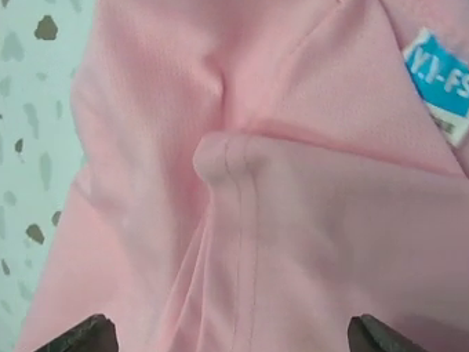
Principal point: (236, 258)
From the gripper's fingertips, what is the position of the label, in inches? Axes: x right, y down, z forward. (2.1, -2.3, -0.8)
